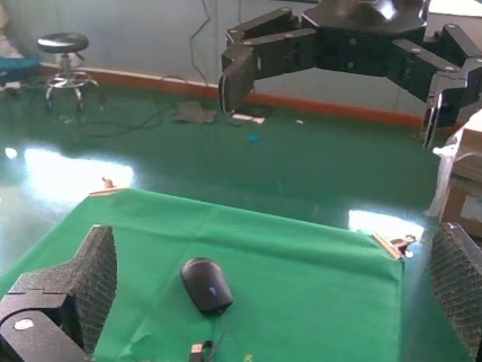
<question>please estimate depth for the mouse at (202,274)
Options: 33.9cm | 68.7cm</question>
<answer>68.7cm</answer>
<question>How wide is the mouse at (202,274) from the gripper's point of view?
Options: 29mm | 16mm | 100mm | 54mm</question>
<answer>54mm</answer>
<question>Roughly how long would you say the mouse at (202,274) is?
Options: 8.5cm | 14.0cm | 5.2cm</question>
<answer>8.5cm</answer>
